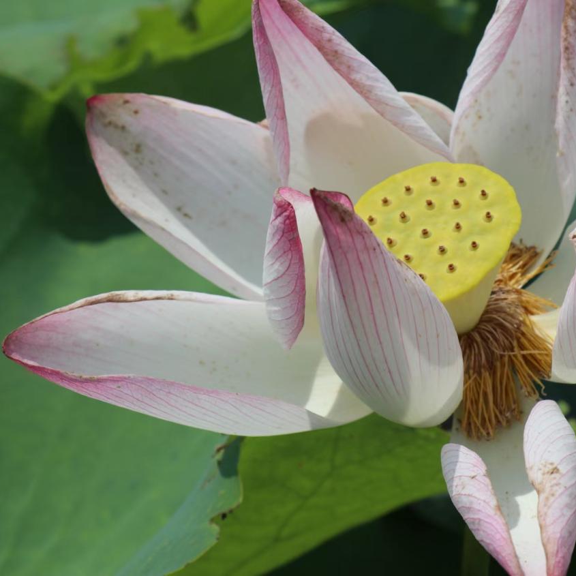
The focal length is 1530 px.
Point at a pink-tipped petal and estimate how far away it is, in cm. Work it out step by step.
Pixel: (187, 362)
Opposite edges: (13, 330), (369, 408)
Span in the image = √((369 − 13)² + (408 − 330)²) = 364 px
Real span ≈ 8.0 cm
Depth = focal length × real span ÷ span in the image = 1530 × 8.0 ÷ 364 = 33.6 cm
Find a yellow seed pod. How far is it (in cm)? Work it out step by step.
Pixel: (447, 230)
Opposite edges: (401, 173), (492, 285)
Span in the image = √((492 − 401)² + (285 − 173)²) = 144 px
Real span ≈ 3.3 cm
Depth = focal length × real span ÷ span in the image = 1530 × 3.3 ÷ 144 = 35.1 cm
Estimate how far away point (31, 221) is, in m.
0.446
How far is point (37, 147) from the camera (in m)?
0.456
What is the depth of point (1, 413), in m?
0.416
